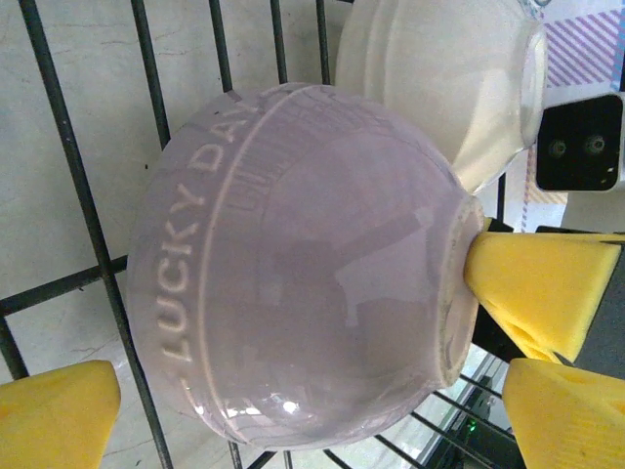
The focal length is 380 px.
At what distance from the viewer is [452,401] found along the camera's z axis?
0.37 metres

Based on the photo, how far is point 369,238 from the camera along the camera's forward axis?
0.09m

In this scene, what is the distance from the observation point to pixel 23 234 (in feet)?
0.35

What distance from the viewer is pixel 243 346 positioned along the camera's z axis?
0.265ft

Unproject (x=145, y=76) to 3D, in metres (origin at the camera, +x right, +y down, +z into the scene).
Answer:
(-0.054, -0.053, 0.127)

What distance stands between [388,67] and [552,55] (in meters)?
0.56

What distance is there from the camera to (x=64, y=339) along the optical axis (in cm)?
12.0

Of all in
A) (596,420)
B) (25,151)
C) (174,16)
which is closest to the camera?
(596,420)

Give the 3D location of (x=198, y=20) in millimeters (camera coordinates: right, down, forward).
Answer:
(-39, -78, 138)

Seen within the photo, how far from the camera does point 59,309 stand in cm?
11.8

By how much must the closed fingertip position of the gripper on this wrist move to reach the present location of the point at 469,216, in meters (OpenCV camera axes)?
(0.044, -0.041, 0.014)

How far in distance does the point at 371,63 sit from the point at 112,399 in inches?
5.33

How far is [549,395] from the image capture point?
0.08m

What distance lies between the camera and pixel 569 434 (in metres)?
0.07

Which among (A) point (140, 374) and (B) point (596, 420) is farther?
(A) point (140, 374)

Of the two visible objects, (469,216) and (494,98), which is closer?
(469,216)

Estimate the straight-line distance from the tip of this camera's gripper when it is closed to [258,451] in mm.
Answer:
131

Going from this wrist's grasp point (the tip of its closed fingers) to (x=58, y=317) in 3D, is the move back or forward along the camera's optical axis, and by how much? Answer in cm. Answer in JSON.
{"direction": "forward", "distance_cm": 2.5}

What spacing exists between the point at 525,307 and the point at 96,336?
13.5cm

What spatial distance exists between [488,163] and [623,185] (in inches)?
2.60

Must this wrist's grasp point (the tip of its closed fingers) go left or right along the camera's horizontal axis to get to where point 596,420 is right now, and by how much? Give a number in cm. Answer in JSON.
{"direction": "right", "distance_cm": 4.9}

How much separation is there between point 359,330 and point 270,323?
0.77 inches

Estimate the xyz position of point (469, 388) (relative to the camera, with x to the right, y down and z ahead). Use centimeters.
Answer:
(19.9, 18.7, 46.7)

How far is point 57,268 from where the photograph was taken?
0.12m

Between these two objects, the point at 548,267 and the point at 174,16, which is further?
the point at 174,16

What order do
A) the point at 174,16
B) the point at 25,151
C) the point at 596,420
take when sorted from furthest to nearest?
the point at 174,16, the point at 25,151, the point at 596,420
